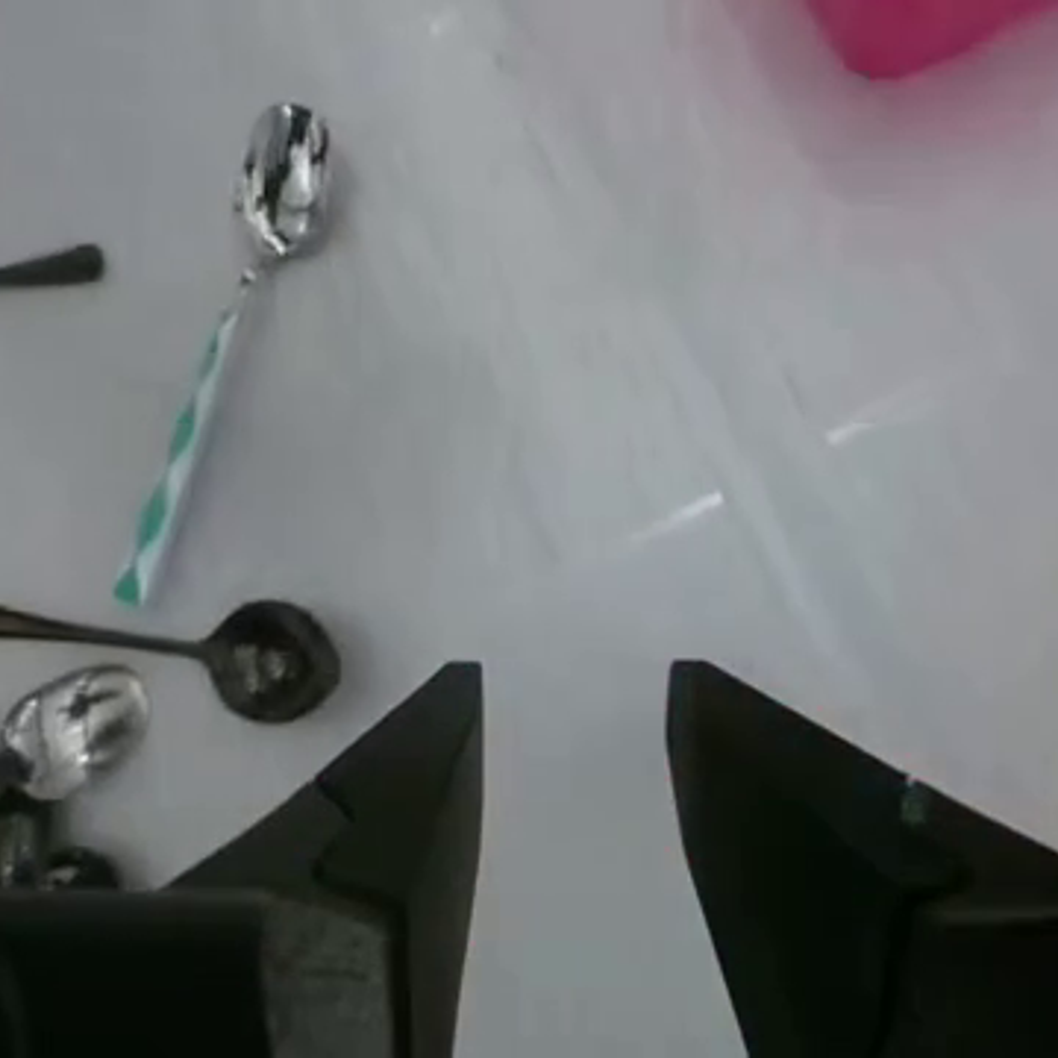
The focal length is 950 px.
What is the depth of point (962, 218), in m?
0.323
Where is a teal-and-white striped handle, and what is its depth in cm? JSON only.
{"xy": [166, 501], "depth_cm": 36.7}
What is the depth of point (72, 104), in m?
0.418
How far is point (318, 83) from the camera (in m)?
0.391
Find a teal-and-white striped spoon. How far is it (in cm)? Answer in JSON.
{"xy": [283, 189], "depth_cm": 37.4}
